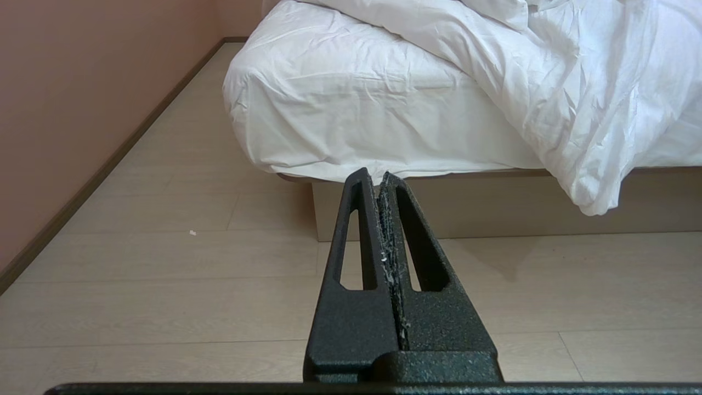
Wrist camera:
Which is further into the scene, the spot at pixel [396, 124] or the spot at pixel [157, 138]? The spot at pixel [157, 138]
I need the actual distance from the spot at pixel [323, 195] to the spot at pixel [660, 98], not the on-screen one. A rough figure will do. About 30 inches
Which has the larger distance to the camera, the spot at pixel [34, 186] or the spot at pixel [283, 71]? The spot at pixel [34, 186]
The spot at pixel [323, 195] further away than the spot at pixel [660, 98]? Yes
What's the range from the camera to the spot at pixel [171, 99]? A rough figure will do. About 75 inches
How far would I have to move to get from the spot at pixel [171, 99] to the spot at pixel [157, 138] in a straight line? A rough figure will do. About 16 inches
